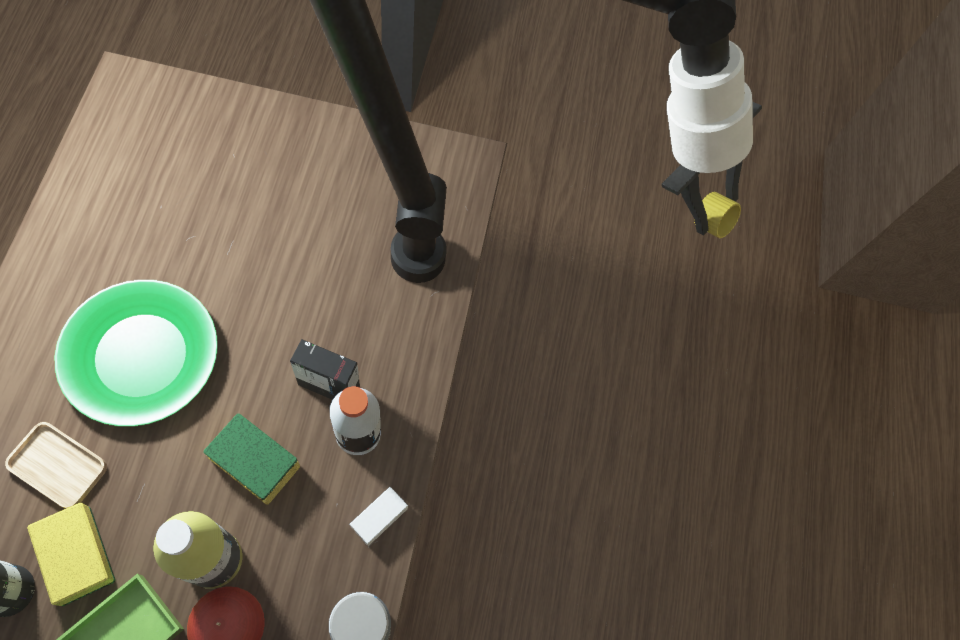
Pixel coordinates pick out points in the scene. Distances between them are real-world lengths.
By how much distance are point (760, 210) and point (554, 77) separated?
2.081 feet

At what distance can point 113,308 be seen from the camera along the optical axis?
3.308ft

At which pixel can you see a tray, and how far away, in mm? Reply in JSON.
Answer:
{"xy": [56, 465], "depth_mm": 940}

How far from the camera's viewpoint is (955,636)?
5.707 feet

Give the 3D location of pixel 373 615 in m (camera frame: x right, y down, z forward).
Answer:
(-0.104, 0.289, 0.812)

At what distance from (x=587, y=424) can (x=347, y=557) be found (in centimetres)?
98.2

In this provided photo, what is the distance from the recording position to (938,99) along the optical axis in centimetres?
164.7

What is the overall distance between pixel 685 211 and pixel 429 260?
1192 millimetres

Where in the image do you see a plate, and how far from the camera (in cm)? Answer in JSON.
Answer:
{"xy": [135, 353], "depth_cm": 99.7}

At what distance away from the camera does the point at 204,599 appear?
0.852 meters

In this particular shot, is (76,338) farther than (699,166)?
Yes

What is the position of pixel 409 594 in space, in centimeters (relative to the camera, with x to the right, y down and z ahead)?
(-14.2, 55.1, 166.7)

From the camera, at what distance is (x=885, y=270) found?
1893 mm

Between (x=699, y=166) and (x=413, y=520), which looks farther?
(x=413, y=520)

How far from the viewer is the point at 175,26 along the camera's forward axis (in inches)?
84.06

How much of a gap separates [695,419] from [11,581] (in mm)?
1407

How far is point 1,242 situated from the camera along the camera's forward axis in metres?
1.866

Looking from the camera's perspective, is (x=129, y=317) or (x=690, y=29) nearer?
(x=690, y=29)

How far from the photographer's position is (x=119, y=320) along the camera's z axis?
3.313 feet
